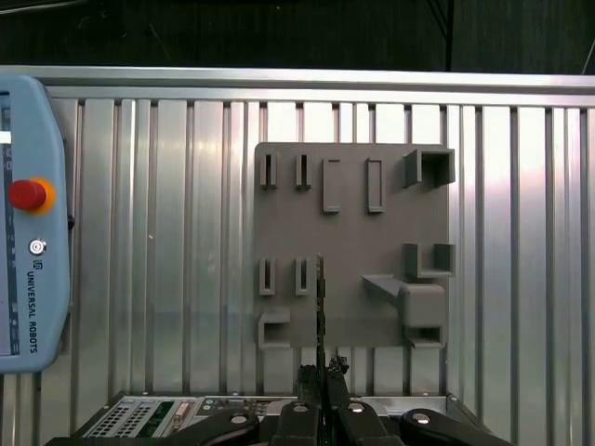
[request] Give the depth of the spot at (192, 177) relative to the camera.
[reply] It's roughly 39.6 cm from the lens.
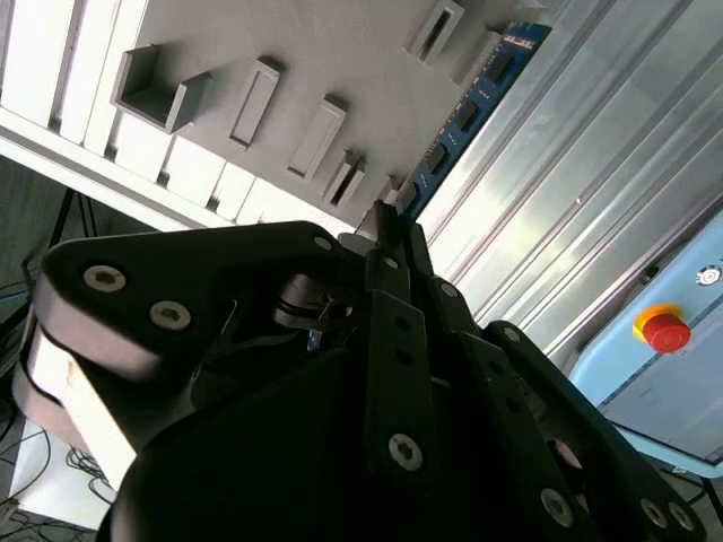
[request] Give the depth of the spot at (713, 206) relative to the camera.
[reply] It's roughly 33.1 cm from the lens.
